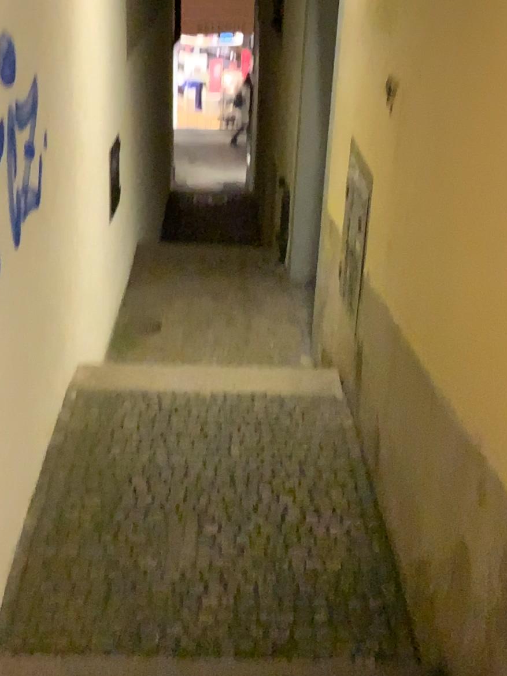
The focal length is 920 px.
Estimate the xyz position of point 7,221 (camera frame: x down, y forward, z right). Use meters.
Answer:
(-0.36, 2.87, -0.76)

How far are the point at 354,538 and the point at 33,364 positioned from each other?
1.35m

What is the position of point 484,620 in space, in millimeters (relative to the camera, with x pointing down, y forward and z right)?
(668, 2191, 548)

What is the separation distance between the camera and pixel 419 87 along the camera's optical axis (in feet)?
10.4

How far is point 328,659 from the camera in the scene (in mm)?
2636

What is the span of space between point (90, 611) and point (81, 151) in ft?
7.83

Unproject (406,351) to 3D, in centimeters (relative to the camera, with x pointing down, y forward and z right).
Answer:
(5, 322, 53)

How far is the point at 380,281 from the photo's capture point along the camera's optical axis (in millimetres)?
3814

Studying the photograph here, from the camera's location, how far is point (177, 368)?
188 inches

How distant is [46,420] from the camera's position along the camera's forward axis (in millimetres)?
3962

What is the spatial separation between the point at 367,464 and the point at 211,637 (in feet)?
4.31

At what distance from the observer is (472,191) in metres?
2.48

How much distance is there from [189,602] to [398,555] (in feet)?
2.54

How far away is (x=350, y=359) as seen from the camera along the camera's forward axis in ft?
15.1

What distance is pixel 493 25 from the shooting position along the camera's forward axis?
7.49 ft

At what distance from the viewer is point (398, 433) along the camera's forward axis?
10.9ft
